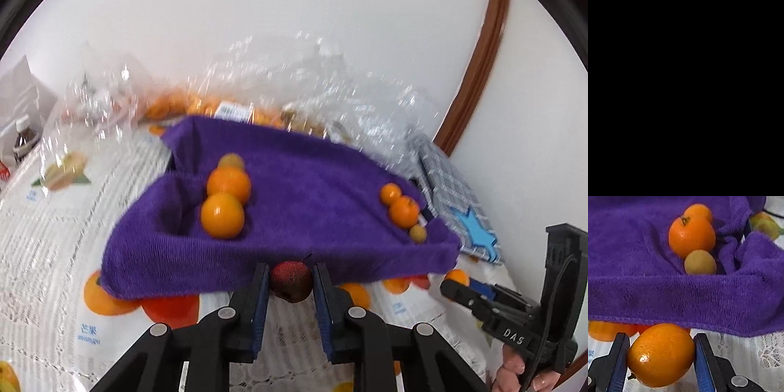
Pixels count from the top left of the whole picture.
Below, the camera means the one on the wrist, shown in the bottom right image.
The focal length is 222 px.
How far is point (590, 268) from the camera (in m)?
0.219
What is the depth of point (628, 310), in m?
0.159
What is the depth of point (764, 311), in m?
0.130
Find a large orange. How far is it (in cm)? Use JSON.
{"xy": [661, 355], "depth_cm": 10.2}
